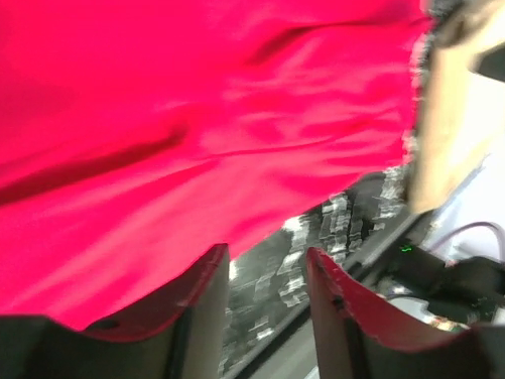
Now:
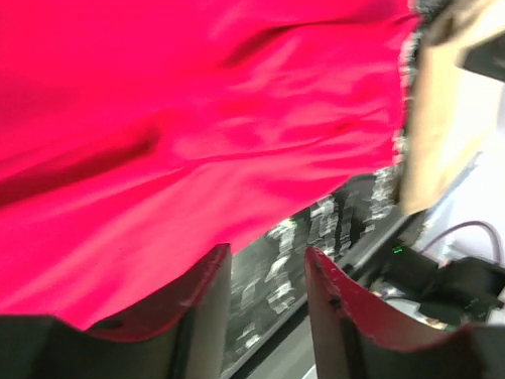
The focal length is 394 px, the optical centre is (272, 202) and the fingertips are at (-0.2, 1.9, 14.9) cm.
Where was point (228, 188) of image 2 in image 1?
[248, 182]
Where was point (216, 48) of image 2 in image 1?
[240, 48]
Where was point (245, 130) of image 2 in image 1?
[267, 125]
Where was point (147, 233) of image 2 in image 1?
[168, 224]
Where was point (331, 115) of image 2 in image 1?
[346, 113]
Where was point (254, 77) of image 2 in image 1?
[277, 75]
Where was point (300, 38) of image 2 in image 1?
[320, 39]
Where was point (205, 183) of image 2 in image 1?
[227, 177]
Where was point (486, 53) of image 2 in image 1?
[501, 59]
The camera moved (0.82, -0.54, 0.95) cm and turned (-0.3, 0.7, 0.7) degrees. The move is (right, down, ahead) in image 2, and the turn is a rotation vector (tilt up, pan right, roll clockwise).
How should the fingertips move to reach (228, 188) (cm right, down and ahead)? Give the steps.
Match in image 1: (248, 182)
Lens distortion: small
Without the rotation = (248, 182) rotated by (0.3, -0.7, -0.7) degrees = (243, 180)
Parallax in x = 243 − 228 = 15 px
Pixels from centre = 243 − 272 = -29 px
Depth = (focal length × move right − pixels from centre × move ahead) ÷ parallax = (394 × 0.82 − (-29) × 0.95) ÷ 15 = (323.08 − (-27.55)) ÷ 15 = 350.63 ÷ 15 = 23.4 cm
Right of the camera = (x − centre x) × depth ÷ focal length = (228 − 272) × 23.4 ÷ 394 = -2.6 cm
Down from the camera = (y − centre y) × depth ÷ focal length = (188 − 202) × 23.4 ÷ 394 = -0.8 cm
Offset = (right, down, depth) − fingertips = (-2.6, -0.8, 23.4) − (-0.2, 1.9, 14.9) = (-2.4, -2.7, 8.5) cm
Would closing now pinch that exact spot? no
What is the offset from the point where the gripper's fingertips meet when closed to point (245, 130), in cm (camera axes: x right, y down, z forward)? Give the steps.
Match in image 1: (267, 125)
Lens distortion: small
Without the rotation = (267, 125) rotated by (0.3, -0.7, -0.7) degrees = (261, 123)
Parallax in x = 261 − 245 = 16 px
Pixels from centre = 261 − 272 = -11 px
Depth = (focal length × move right − pixels from centre × move ahead) ÷ parallax = (394 × 0.82 − (-11) × 0.95) ÷ 16 = (323.08 − (-10.45)) ÷ 16 = 333.53 ÷ 16 = 20.8 cm
Right of the camera = (x − centre x) × depth ÷ focal length = (245 − 272) × 20.8 ÷ 394 = -1.4 cm
Down from the camera = (y − centre y) × depth ÷ focal length = (130 − 202) × 20.8 ÷ 394 = -3.8 cm
Offset = (right, down, depth) − fingertips = (-1.4, -3.8, 20.8) − (-0.2, 1.9, 14.9) = (-1.2, -5.7, 5.9) cm
Would closing now pinch that exact spot? no
